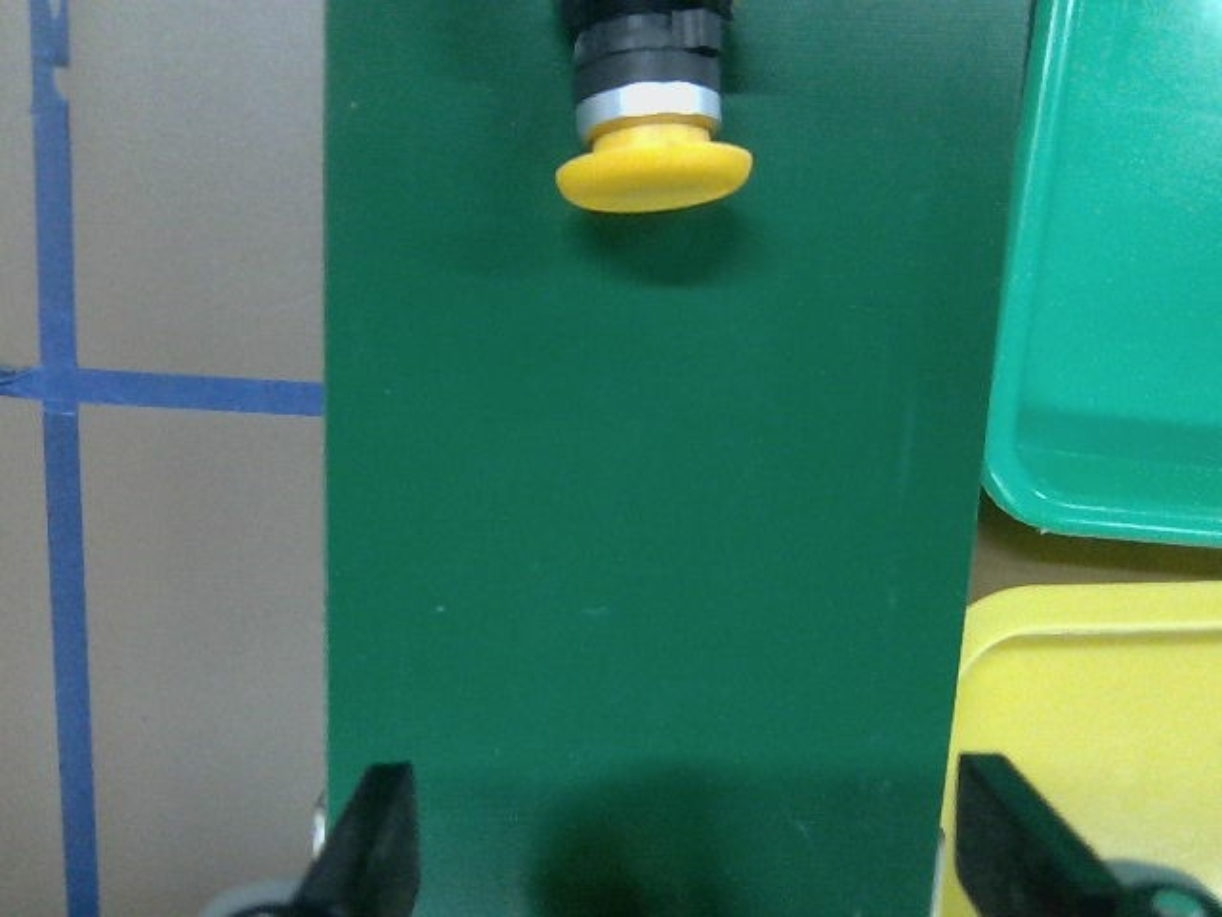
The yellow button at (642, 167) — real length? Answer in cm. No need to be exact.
4 cm

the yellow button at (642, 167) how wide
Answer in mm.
17 mm

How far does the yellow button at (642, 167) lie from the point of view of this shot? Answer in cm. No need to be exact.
16 cm

